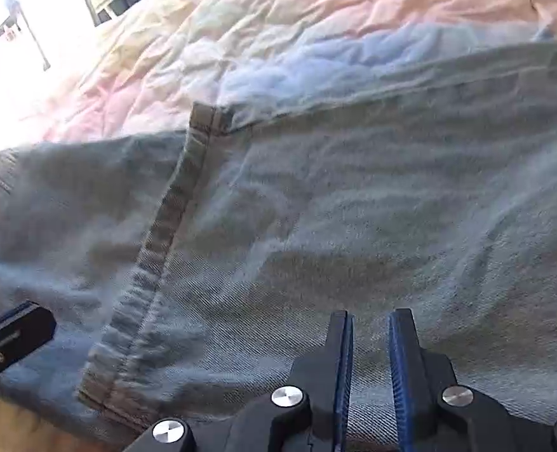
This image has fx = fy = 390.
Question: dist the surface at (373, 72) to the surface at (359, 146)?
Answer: approximately 12.4 cm

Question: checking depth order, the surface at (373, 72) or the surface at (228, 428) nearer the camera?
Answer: the surface at (228, 428)

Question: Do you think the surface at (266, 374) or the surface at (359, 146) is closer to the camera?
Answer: the surface at (266, 374)

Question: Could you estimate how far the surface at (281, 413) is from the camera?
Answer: approximately 7.4 cm

